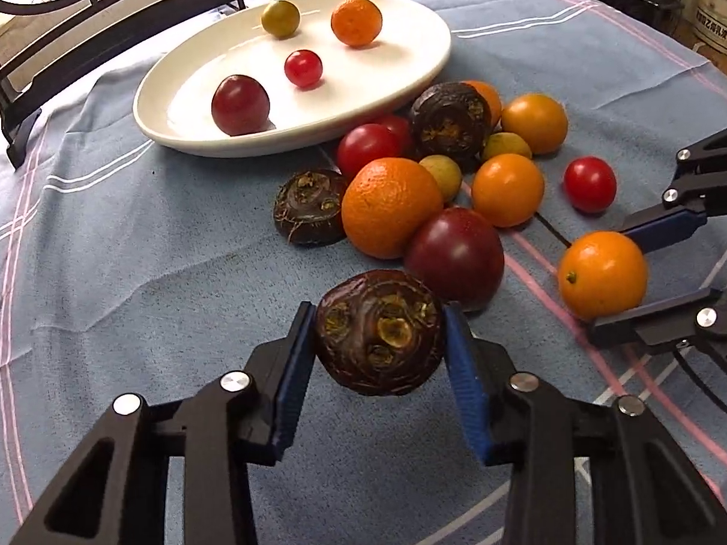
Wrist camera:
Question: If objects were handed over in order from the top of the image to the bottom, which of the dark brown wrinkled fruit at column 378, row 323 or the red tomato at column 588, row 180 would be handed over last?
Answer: the dark brown wrinkled fruit

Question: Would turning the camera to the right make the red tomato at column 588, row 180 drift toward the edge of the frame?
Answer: no

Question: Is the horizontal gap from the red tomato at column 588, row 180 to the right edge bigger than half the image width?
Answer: no

